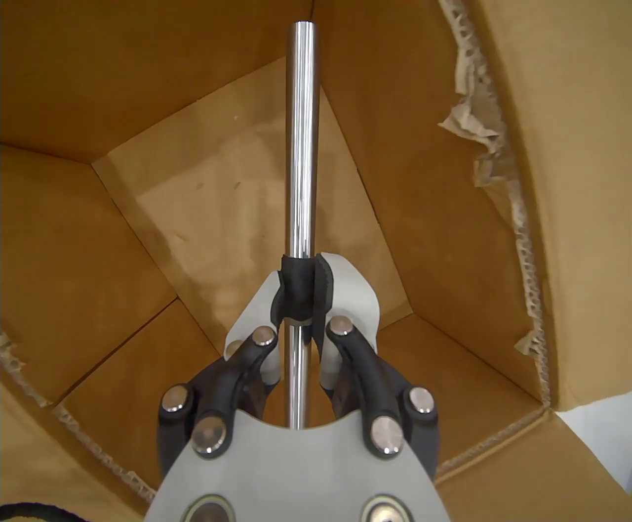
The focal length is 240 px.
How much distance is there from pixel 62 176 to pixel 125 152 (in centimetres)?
5.5

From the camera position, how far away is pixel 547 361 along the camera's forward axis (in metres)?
0.121

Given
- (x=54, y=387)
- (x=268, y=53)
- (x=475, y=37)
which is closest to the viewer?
(x=475, y=37)

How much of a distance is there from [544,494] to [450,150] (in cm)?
19.0

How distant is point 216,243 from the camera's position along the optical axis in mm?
236

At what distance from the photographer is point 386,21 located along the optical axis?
0.345ft

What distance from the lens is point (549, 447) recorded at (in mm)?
127

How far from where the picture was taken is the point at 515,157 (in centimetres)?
8.8

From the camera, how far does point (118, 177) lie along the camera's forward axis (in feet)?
0.690

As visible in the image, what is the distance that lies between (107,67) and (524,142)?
0.205 meters

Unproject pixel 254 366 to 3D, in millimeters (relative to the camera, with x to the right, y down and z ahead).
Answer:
(-18, 33, 76)

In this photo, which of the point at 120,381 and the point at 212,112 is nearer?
the point at 120,381

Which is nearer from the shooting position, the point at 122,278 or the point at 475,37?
the point at 475,37

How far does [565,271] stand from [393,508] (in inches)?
4.47

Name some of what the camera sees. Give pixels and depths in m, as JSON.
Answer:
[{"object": "shiny metal rod", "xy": [300, 148], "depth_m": 0.103}, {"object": "bare box floor", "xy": [211, 198], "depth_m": 0.226}]

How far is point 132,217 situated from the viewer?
22.0cm

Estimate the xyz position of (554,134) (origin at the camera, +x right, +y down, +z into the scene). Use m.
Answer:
(0.087, -0.046, 0.077)

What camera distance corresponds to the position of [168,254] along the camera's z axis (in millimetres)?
232
